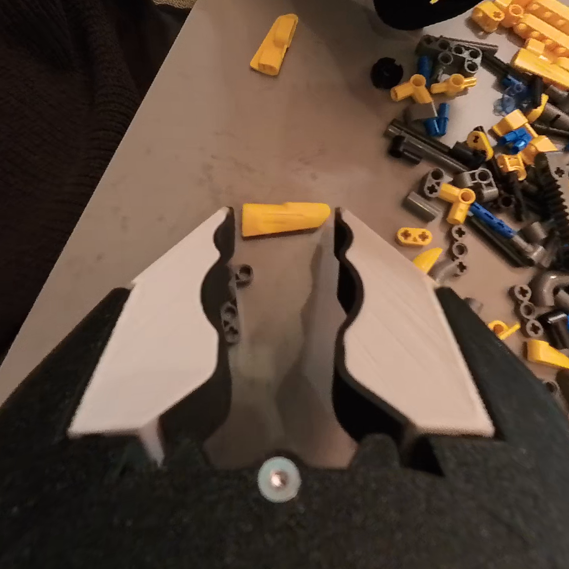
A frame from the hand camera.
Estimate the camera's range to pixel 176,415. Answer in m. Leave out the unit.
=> 0.068
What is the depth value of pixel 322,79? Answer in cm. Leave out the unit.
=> 17.5
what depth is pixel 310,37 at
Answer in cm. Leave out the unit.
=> 17.8
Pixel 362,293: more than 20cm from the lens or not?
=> nope
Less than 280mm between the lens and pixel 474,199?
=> yep
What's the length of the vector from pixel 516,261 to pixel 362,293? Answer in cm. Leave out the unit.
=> 11.1
